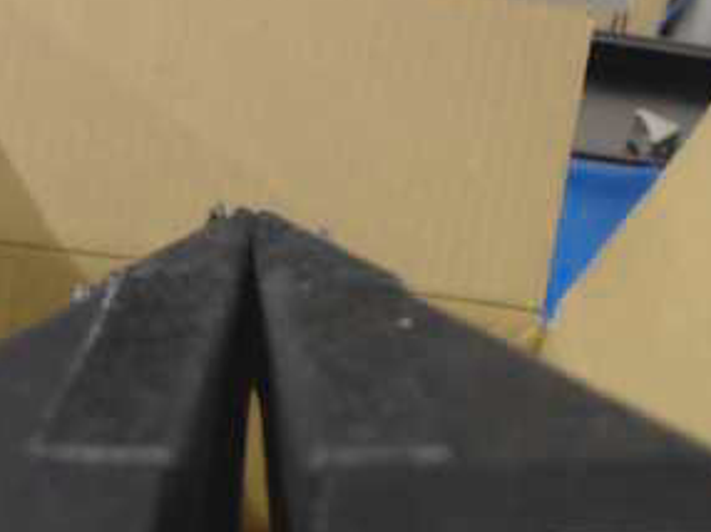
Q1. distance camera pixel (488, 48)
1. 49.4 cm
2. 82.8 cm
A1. 1.

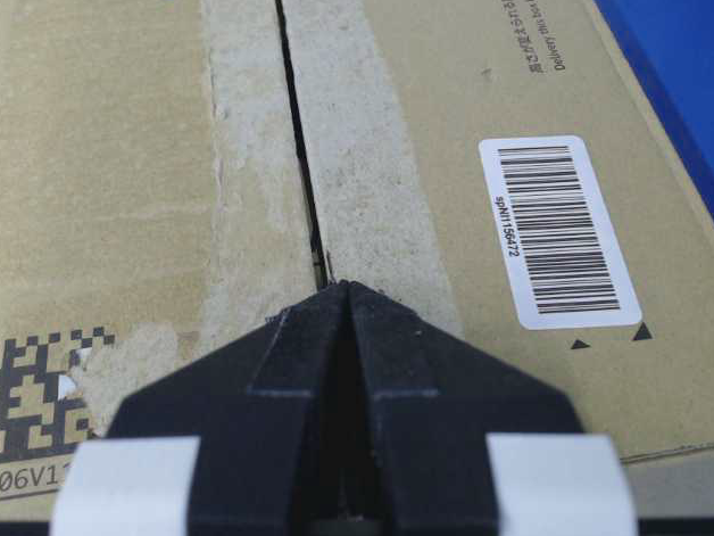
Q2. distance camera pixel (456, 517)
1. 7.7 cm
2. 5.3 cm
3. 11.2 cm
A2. 1.

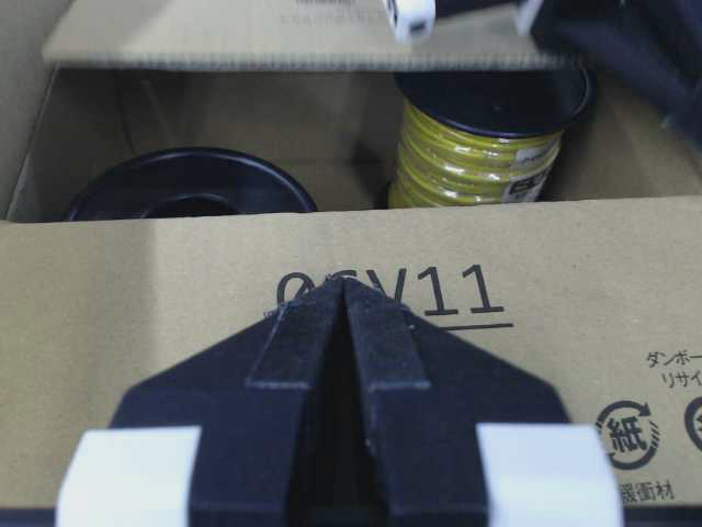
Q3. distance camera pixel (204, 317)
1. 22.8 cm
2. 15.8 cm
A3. 2.

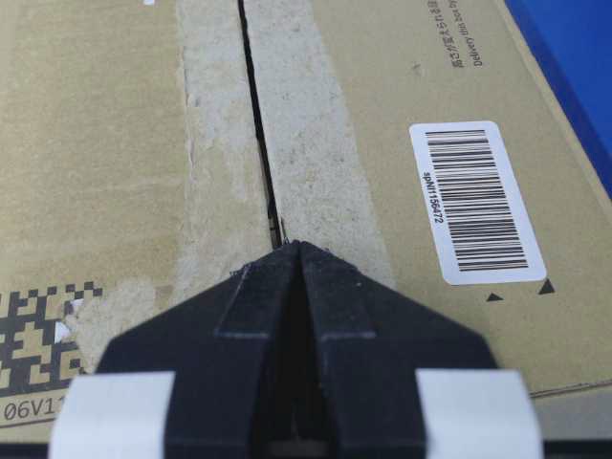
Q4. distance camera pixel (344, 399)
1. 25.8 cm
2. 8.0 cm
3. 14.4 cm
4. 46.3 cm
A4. 2.

